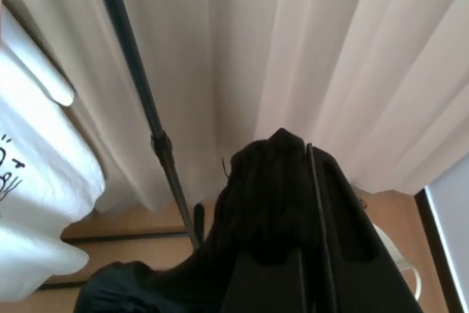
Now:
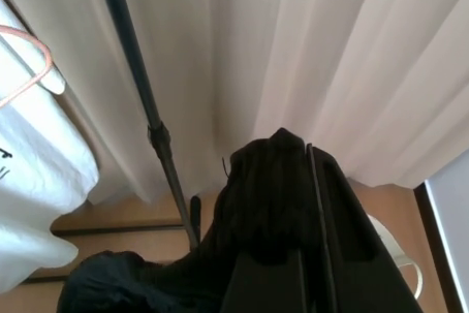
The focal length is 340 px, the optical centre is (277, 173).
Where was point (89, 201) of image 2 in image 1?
[96, 210]
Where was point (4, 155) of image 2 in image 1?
[17, 165]
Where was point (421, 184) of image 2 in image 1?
[422, 190]
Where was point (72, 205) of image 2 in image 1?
[81, 213]
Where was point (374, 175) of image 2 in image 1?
[375, 181]
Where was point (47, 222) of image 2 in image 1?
[57, 230]
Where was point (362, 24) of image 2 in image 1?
[353, 36]
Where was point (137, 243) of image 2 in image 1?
[143, 250]
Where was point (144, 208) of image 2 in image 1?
[149, 216]
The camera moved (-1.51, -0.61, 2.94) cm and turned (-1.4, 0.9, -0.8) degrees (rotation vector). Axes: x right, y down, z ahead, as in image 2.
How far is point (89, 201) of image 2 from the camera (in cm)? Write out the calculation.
In image 1: (96, 210)
Lens distortion: small
Without the rotation = (96, 210) rotated by (1.4, -0.9, 0.8) degrees = (89, 199)
Parallax in y = 199 - 201 = -2 px, too small to triangulate
Estimated depth ~ 128.1 cm
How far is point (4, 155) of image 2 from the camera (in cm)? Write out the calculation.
In image 1: (17, 165)
Lens distortion: too large to triangulate
Estimated depth ~ 65.4 cm
